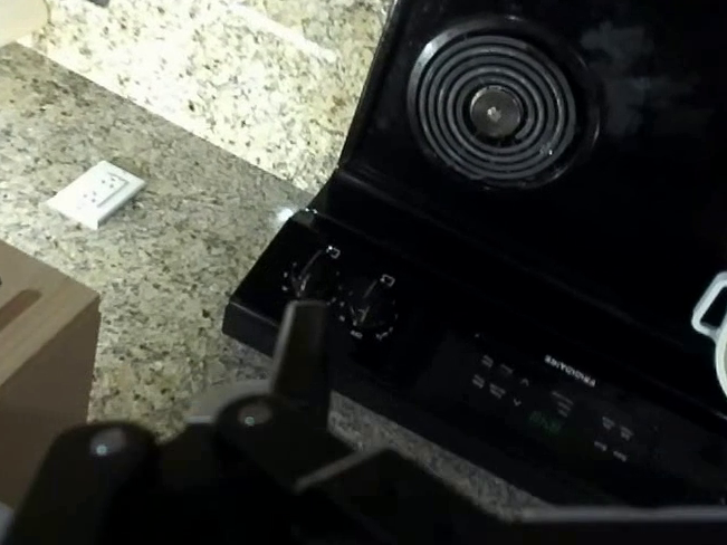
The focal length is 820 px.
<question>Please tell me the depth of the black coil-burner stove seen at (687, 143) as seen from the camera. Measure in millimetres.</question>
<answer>915mm from the camera.</answer>
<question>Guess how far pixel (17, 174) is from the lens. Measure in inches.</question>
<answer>Pixel (17, 174) sits about 42.0in away.</answer>
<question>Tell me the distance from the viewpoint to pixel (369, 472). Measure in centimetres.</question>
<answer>Roughly 9.5cm from the viewpoint.</answer>
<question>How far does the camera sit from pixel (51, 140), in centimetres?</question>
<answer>Looks like 113.4cm.</answer>
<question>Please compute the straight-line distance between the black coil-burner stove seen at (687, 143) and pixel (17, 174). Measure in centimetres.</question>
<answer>The distance is about 82.5cm.</answer>
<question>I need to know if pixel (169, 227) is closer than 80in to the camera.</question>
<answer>Yes</answer>
